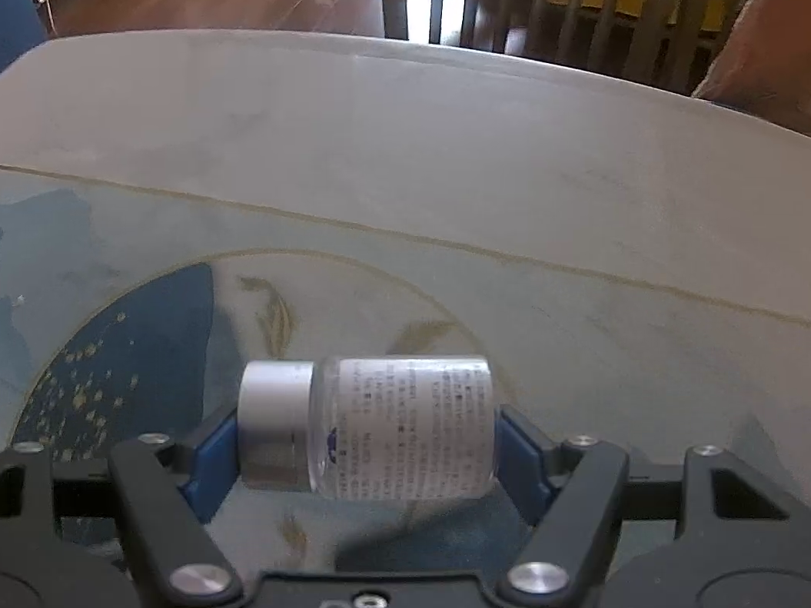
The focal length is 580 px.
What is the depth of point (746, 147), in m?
0.334
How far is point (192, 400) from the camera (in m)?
0.252
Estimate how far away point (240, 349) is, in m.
0.266
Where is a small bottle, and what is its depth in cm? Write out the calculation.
Location: (385, 427)
Endpoints: (237, 429), (495, 429)
Size in the image = 495 - 237 = 258 px
Actual size: about 5.6 cm
Depth = focal length * actual size / size in the image = 580 * 5.6 / 258 = 12.6 cm
